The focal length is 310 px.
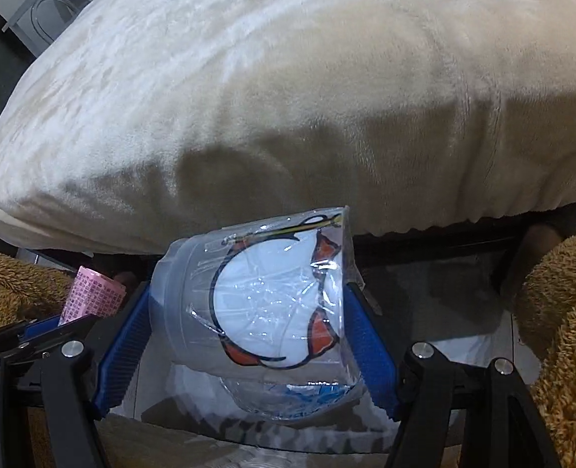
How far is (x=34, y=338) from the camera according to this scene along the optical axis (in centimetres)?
11.5

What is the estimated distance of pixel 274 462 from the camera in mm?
335

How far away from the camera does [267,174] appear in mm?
193

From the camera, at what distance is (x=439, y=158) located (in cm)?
17.0

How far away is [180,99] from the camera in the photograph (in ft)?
0.585

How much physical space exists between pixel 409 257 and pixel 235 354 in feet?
1.610

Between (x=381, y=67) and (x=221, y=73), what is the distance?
3.81 inches

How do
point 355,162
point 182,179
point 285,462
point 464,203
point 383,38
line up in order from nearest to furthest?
point 383,38
point 355,162
point 182,179
point 464,203
point 285,462

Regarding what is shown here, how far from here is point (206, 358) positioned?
0.088m

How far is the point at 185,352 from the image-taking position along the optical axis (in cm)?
9.1

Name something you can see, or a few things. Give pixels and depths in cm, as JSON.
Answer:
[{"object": "plastic cup", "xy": [260, 300], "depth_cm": 8.3}]

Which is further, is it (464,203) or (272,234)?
(464,203)

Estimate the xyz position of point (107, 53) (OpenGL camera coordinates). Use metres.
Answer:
(-0.200, 0.205, -0.261)

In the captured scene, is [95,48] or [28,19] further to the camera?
[28,19]

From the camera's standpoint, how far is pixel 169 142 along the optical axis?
182 mm

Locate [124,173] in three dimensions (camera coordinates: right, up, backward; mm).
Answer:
(-121, 44, -203)

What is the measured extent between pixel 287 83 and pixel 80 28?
19.57 inches

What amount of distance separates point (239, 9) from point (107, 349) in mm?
247
